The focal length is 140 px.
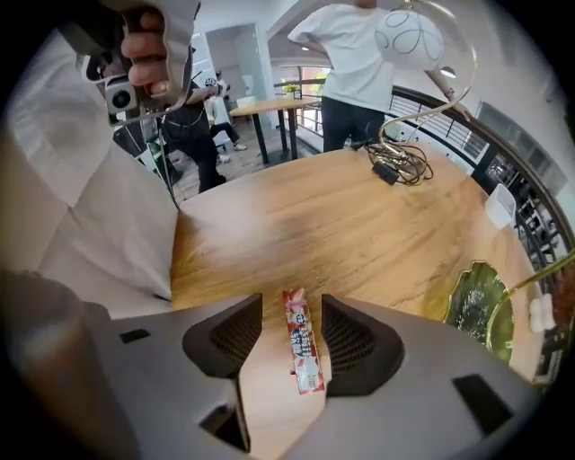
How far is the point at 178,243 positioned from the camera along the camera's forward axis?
0.679 feet

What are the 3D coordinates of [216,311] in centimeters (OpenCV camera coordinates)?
(-3.9, 4.4, 6.2)

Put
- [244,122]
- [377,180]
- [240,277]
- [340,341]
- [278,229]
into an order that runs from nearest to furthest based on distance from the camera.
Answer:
[340,341]
[240,277]
[278,229]
[377,180]
[244,122]

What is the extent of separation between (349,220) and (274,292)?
153mm

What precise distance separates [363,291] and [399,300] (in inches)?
2.04

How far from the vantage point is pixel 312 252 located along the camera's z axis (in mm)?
181

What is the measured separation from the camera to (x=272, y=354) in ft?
0.39

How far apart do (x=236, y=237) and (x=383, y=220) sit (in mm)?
239

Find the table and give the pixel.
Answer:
(341,234)

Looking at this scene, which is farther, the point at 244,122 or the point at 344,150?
the point at 244,122

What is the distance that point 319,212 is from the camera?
0.717 feet

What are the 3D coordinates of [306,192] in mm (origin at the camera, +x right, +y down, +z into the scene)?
(33, -69, 247)

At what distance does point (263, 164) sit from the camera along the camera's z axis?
1.70 meters

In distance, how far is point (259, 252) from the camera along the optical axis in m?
0.19

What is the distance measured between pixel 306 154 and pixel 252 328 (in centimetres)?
208.6

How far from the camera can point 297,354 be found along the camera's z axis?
0.11m

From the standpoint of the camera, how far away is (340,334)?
78 mm

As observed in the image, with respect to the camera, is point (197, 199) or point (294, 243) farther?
point (197, 199)
